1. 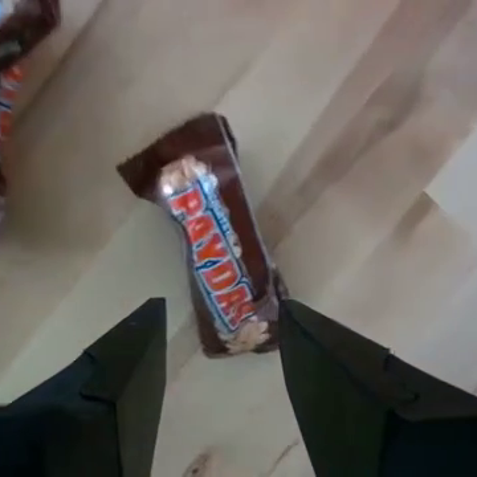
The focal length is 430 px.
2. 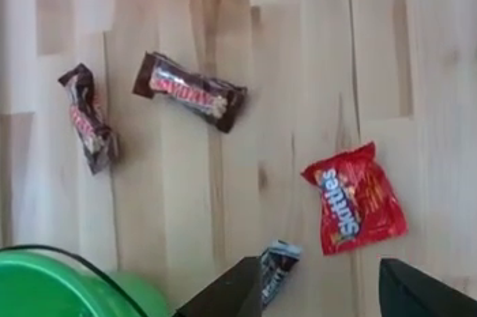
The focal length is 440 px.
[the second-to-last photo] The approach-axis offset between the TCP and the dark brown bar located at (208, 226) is 1.5 in.
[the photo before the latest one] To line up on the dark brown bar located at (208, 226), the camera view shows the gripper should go up.
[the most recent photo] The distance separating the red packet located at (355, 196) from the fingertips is 9.5 in.
